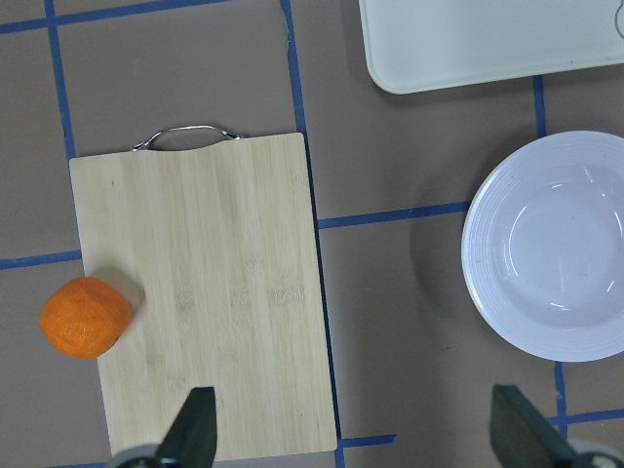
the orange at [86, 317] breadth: 7.1 cm
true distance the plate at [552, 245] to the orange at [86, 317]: 45.7 cm
